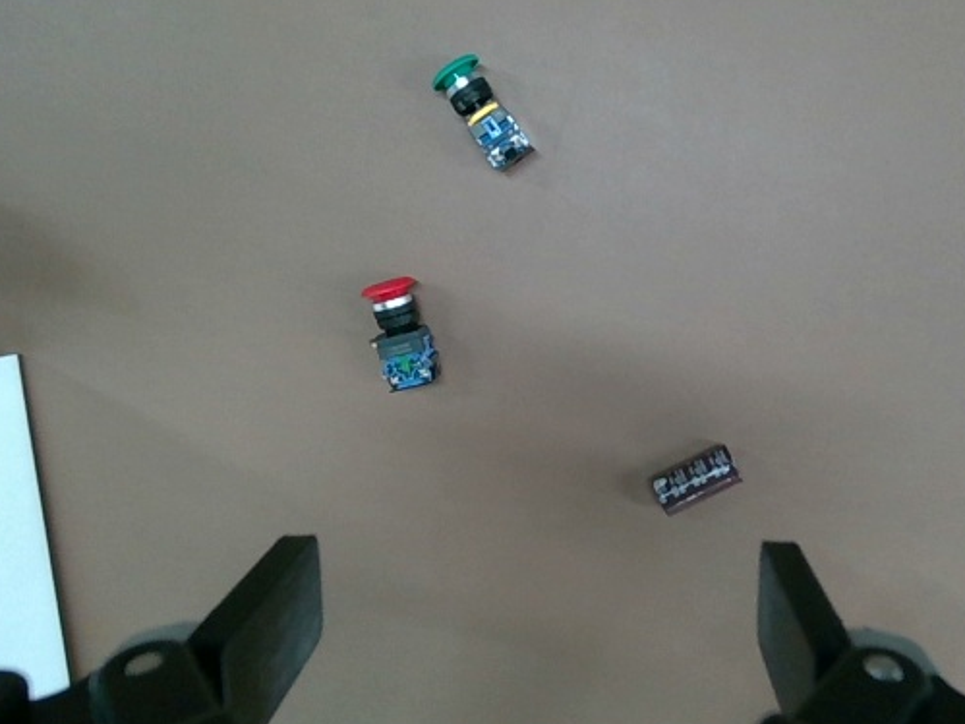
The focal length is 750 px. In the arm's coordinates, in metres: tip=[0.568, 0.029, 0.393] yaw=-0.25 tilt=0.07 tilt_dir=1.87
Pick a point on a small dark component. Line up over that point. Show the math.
Small dark component: pixel (704, 473)
Where the gripper would land: (595, 335)
Gap right in the picture ≈ 0.079 m
Gap up in the picture ≈ -0.099 m
Picture right, in the arm's axes = (cos(yaw), sin(yaw)) = (cos(-0.25), sin(-0.25)) = (0.969, -0.247)
Picture up, in the arm's axes = (-sin(yaw), cos(yaw)) = (0.247, 0.969)
Move = gap right * picture right + gap up * picture up = 0.079 * (0.969, -0.247) + (-0.099) * (0.247, 0.969) = (0.052, -0.115) m
New position = tip + move = (0.568, 0.029) + (0.052, -0.115) = (0.620, -0.086) m
Distance to move = sqrt(0.052^2 + (-0.115)^2) = 0.126 m
Lined up before the move (within 0.02 m)? 0.126 >= 0.02, so no
